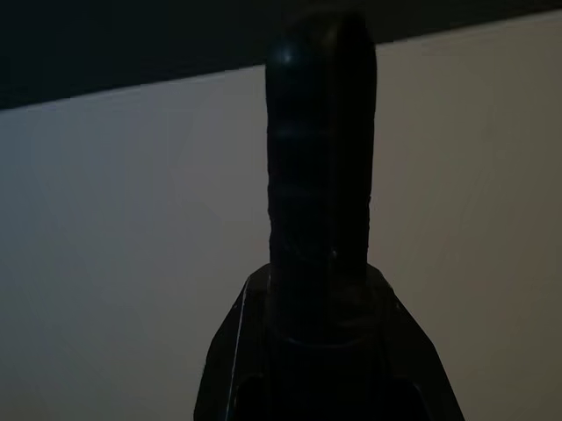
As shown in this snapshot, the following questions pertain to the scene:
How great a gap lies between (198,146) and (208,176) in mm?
27

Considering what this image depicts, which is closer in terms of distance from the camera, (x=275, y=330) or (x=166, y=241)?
(x=275, y=330)

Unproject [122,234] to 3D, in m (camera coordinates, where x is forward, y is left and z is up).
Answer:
(0.312, 0.138, -0.024)

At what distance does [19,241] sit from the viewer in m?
0.306

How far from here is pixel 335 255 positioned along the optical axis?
61mm

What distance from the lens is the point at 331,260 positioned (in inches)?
2.42

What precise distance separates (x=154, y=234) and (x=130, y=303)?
7.0cm

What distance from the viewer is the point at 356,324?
0.211ft

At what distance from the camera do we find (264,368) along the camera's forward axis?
2.59 inches

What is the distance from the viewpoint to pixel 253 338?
2.81 inches

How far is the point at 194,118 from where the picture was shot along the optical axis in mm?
294

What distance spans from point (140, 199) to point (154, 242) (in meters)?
0.040

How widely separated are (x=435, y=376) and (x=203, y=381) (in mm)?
44

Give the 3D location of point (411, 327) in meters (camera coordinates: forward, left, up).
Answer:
(0.075, -0.028, -0.026)

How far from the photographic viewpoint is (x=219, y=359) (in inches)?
2.73

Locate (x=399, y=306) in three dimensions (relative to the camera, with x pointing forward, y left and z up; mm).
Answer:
(80, -27, -22)

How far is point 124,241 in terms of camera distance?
0.314 meters

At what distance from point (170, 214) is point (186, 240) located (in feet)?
0.089

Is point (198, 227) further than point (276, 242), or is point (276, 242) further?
point (198, 227)

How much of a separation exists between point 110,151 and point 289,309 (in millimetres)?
279

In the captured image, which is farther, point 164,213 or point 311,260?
point 164,213
